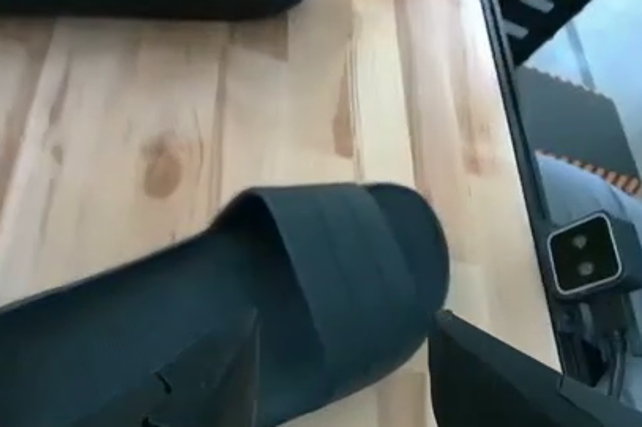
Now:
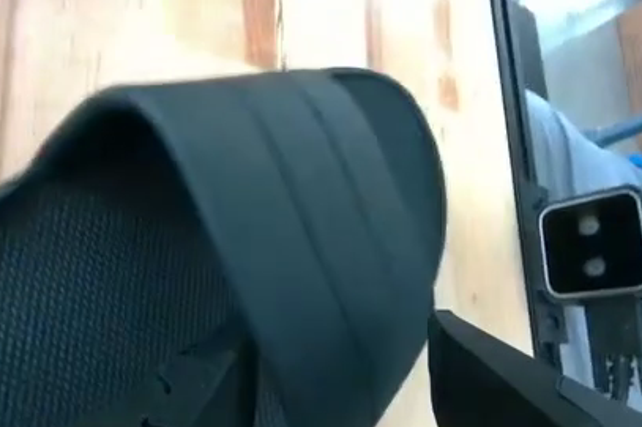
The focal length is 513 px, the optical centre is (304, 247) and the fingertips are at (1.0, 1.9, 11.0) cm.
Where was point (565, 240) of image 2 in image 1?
[565, 253]
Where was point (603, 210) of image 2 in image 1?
[587, 230]
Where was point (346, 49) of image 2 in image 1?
[396, 143]
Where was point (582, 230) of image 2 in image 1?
[576, 246]
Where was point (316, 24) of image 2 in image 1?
[377, 130]
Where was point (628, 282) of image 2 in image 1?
[606, 276]
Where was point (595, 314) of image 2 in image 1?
[597, 307]
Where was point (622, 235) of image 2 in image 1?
[601, 245]
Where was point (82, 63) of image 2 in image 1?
[251, 161]
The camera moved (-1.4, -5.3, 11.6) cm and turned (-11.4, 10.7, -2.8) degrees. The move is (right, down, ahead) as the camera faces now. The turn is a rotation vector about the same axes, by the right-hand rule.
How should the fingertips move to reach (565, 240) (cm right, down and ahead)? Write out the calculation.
Same point in image 1: (565, 253)
Lens distortion: small
Corrected for the turn = (565, 253) rotated by (11.4, -10.7, 2.8) degrees = (458, 163)
Shift in x = 458 - 565 = -107 px
Pixels from centre = 458 - 304 = 154 px
Depth = (focal length * move right - pixels from centre * move ahead) / shift = (513 * (-1.4) - 154 * 11.6) / (-107) = (-718.2 - 1786.4) / (-107) = -2504.6 / (-107) = 23.4 cm
Right of the camera = (x - centre x) * depth / focal length = (565 - 304) * 23.4 / 513 = 11.9 cm
Down from the camera = (y - centre y) * depth / focal length = (240 - 247) * 23.4 / 513 = -0.3 cm
Offset = (right, down, depth) - fingertips = (11.9, -0.3, 23.4) - (1.0, 1.9, 11.0) = (10.9, -2.2, 12.4) cm
Between the fingers? no
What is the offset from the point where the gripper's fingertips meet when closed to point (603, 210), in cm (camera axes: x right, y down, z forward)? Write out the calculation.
Same point in image 1: (587, 230)
Lens distortion: small
Corrected for the turn = (587, 230) rotated by (11.4, -10.7, 2.8) degrees = (480, 142)
Shift in x = 480 - 603 = -123 px
Pixels from centre = 480 - 304 = 176 px
Depth = (focal length * move right - pixels from centre * move ahead) / shift = (513 * (-1.4) - 176 * 11.6) / (-123) = (-718.2 - 2041.6) / (-123) = -2759.8 / (-123) = 22.4 cm
Right of the camera = (x - centre x) * depth / focal length = (603 - 304) * 22.4 / 513 = 13.1 cm
Down from the camera = (y - centre y) * depth / focal length = (210 - 247) * 22.4 / 513 = -1.6 cm
Offset = (right, down, depth) - fingertips = (13.1, -1.6, 22.4) - (1.0, 1.9, 11.0) = (12.1, -3.5, 11.4) cm
Between the fingers? no
